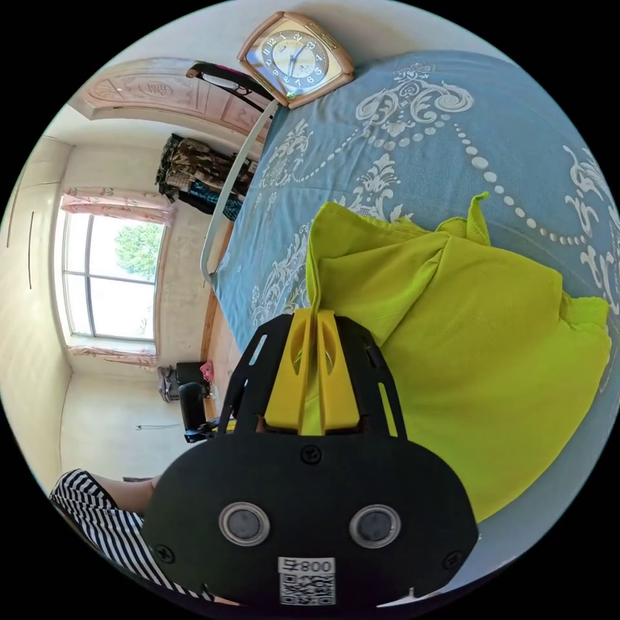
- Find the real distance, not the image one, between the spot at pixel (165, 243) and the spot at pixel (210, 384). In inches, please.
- About 97.8 inches
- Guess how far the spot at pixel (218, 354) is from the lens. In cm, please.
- About 267.9 centimetres
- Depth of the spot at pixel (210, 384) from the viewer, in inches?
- About 115.0 inches
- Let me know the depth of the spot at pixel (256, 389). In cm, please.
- About 6.8 centimetres
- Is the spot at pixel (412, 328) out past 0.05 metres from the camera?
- Yes
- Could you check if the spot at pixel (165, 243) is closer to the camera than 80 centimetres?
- No
